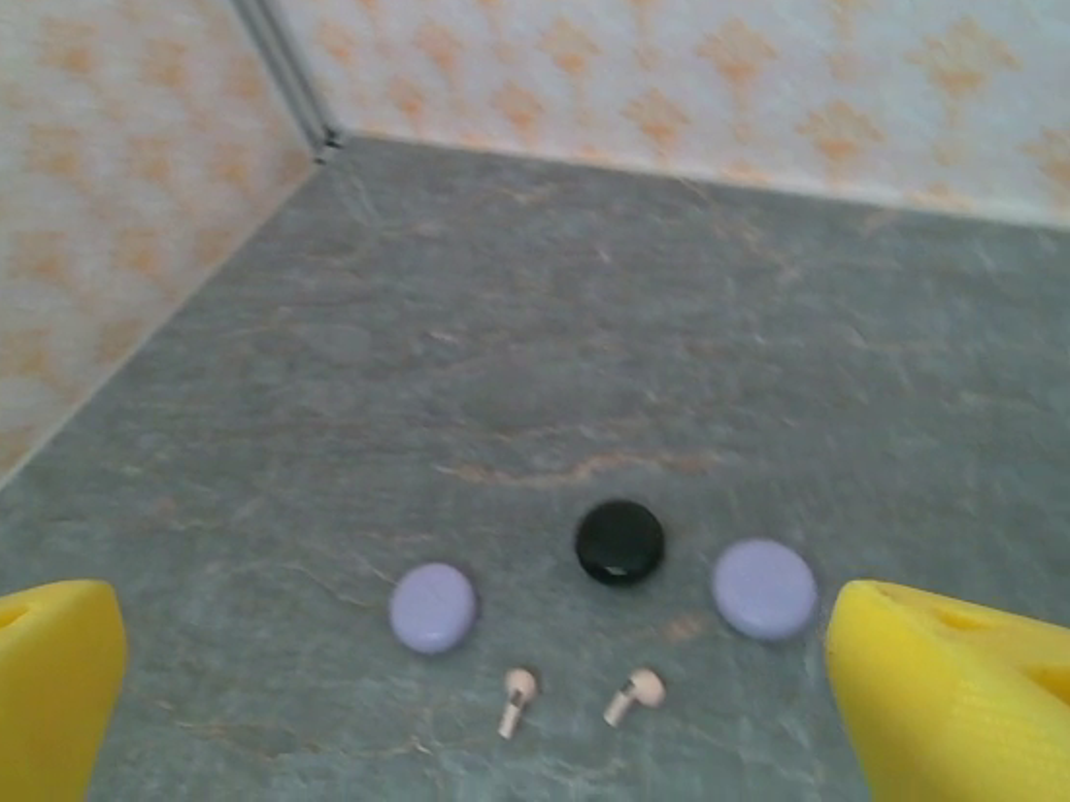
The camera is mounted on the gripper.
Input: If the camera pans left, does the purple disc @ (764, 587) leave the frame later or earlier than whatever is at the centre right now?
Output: Earlier.
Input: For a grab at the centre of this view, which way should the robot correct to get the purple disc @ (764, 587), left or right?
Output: Right.
